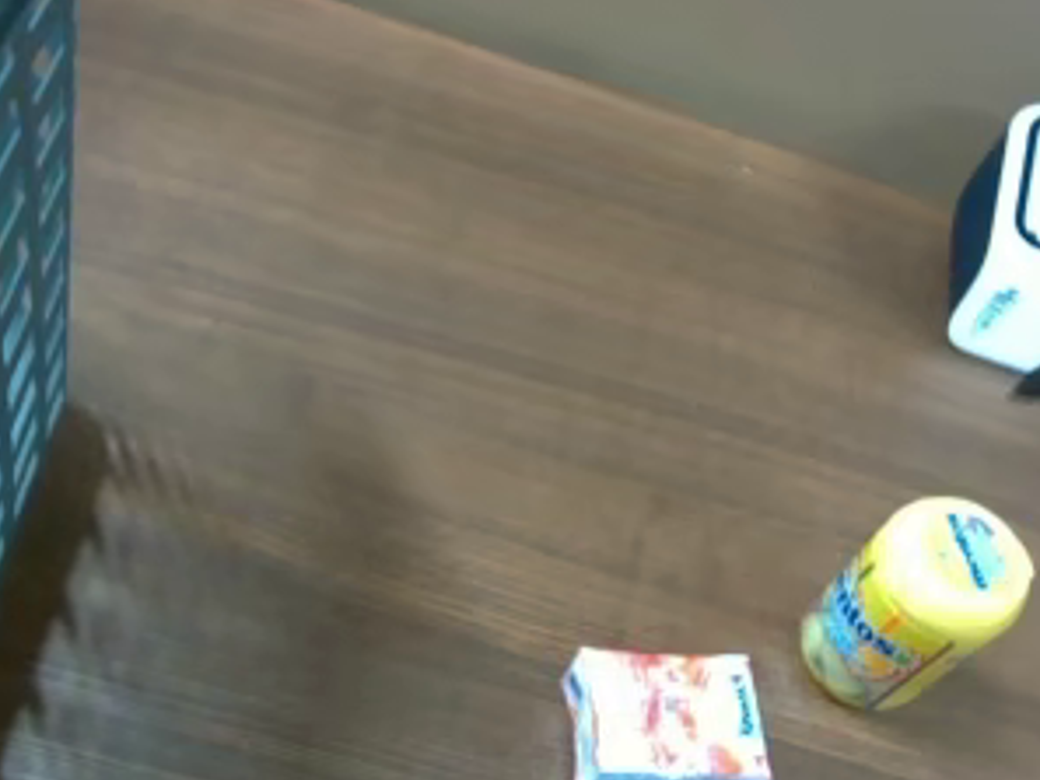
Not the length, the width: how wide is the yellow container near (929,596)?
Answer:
About 5.3 centimeters
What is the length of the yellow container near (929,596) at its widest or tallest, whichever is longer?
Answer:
About 9.9 centimeters
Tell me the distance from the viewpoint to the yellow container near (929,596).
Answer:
About 41.4 centimeters
